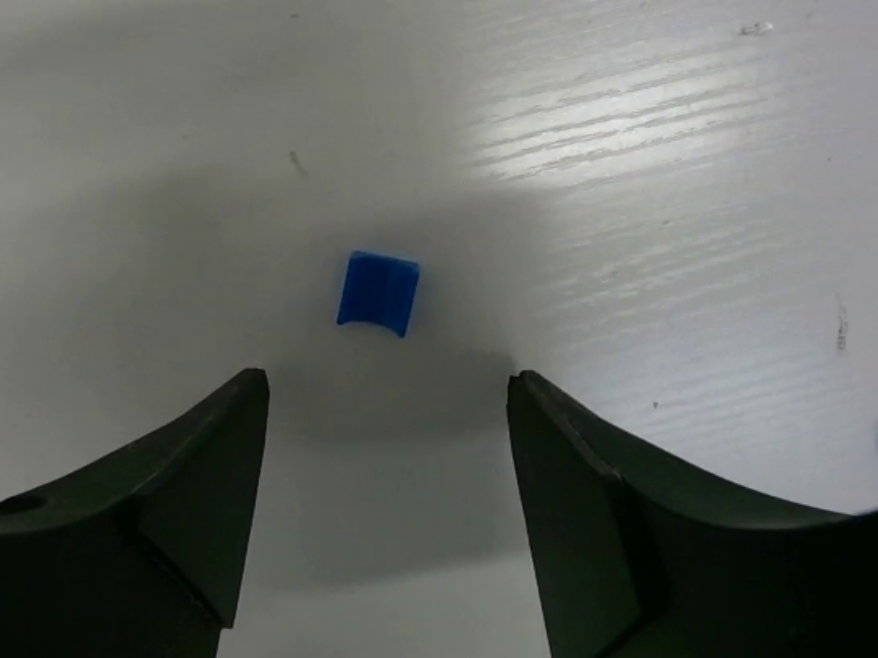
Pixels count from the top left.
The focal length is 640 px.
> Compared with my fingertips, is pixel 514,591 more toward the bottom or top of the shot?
Bottom.
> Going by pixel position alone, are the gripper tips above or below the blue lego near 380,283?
Below.
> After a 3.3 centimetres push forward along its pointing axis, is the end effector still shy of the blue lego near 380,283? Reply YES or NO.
NO.
